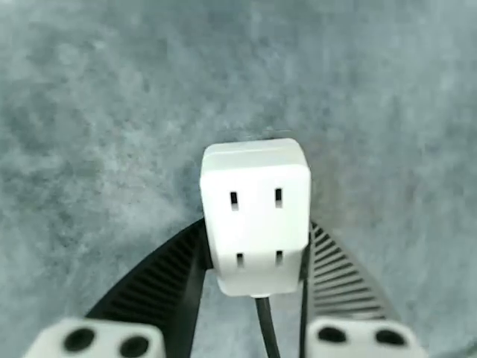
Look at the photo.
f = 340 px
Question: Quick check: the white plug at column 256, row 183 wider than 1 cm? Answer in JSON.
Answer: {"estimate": true}

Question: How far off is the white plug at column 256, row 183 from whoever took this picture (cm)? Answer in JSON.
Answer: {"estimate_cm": 9.5}

